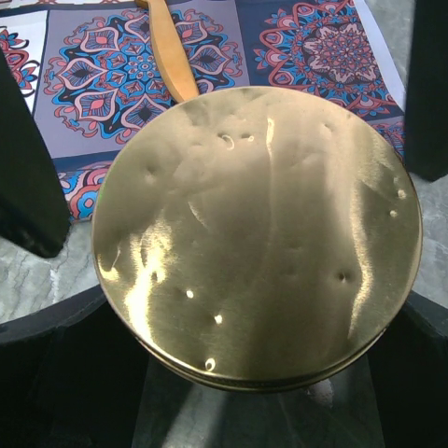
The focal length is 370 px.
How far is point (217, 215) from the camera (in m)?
0.089
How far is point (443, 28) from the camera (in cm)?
8.1
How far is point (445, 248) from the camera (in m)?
0.161
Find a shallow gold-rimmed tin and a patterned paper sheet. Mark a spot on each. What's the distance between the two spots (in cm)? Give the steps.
Shallow gold-rimmed tin: pixel (257, 224), depth ~ 8.8 cm
Patterned paper sheet: pixel (80, 60), depth ~ 20.7 cm
Gap across the image ~ 14.4 cm
Depth gap = 20.7 - 8.8 = 11.9 cm
Total distance = sqrt(gap across the image**2 + depth gap**2) = sqrt(14.4**2 + 11.9**2) = 18.7 cm
